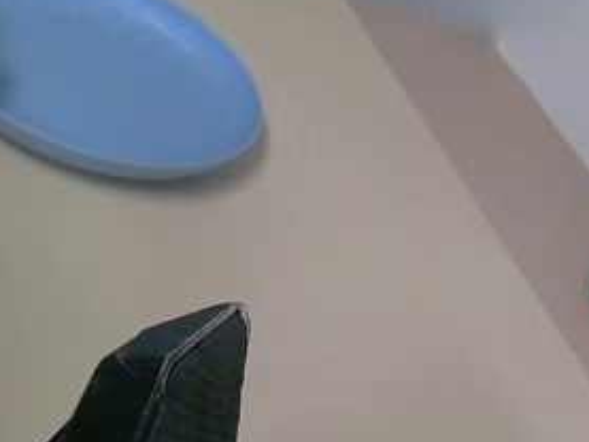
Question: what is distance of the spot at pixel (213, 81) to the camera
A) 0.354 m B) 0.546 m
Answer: B) 0.546 m

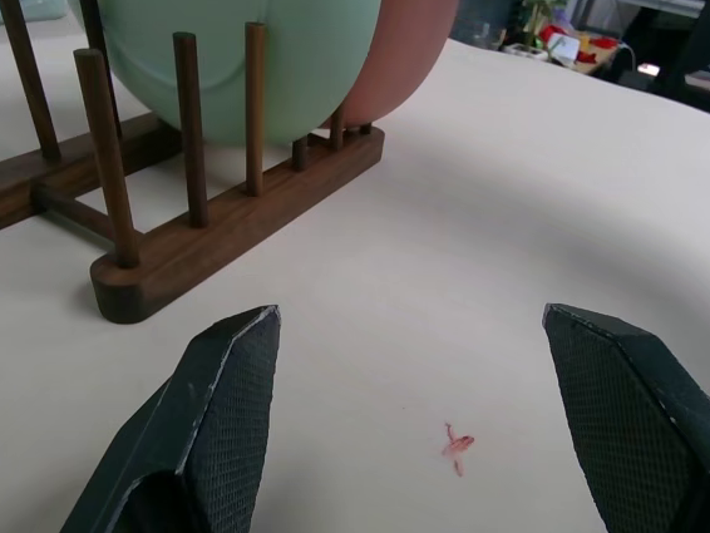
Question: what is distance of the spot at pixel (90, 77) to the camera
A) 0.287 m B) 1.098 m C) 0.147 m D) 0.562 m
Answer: C) 0.147 m

